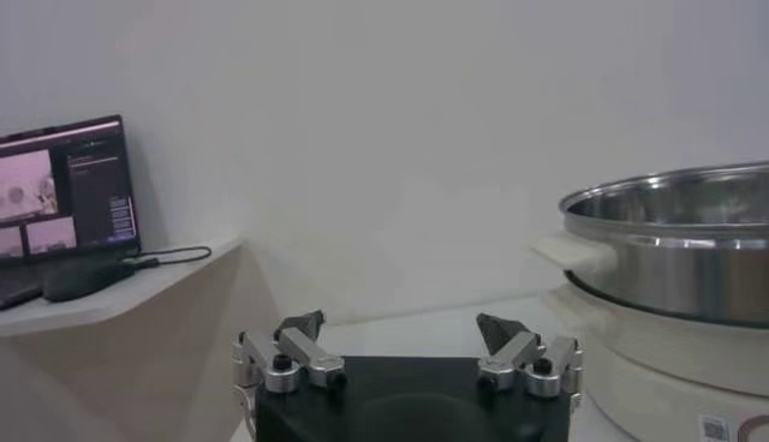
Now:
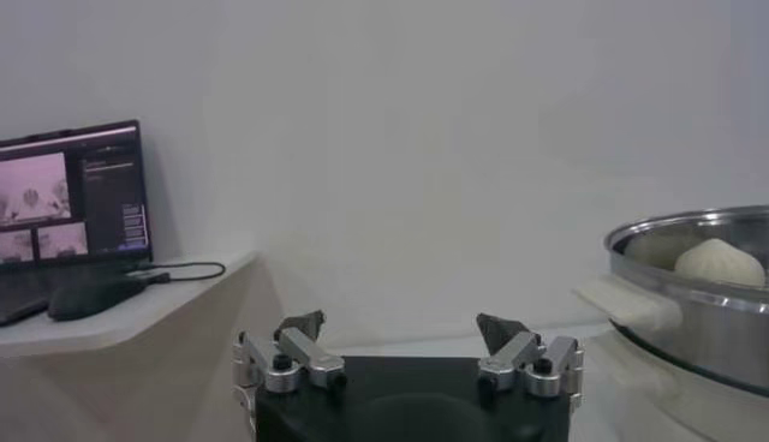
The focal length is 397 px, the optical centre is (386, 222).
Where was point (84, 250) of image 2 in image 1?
[73, 243]
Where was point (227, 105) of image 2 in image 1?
[207, 97]
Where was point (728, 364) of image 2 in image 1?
[655, 296]
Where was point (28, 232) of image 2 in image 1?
[17, 228]
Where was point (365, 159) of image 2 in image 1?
[343, 144]
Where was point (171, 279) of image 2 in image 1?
[159, 263]
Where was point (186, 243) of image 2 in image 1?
[173, 232]
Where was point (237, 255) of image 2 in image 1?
[223, 239]
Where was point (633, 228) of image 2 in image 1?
[586, 194]
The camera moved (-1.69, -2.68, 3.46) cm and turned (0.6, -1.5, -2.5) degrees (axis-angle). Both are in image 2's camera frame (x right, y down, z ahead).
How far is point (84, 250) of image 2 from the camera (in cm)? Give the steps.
Match in image 1: (73, 243)
Lens distortion: small
With the camera's turn undone = (73, 243) rotated by (-0.6, 1.5, 2.5) degrees = (89, 234)
Shift in y = 234 - 250 = -16 px
Pixels from centre = 234 - 222 = 12 px
Depth = (focal length * move down - pixels from centre * move ahead) / shift = (397 * (-2.68) - 12 * 3.46) / (-16) = (-1063.96 - 41.52) / (-16) = -1105.48 / (-16) = 69.1 cm
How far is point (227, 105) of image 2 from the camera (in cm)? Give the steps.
Match in image 1: (207, 97)
Lens distortion: small
With the camera's turn undone = (207, 97) rotated by (-0.6, 1.5, 2.5) degrees = (225, 96)
Shift in y = 96 - 105 = -9 px, too small to triangulate
Depth: about 67.2 cm
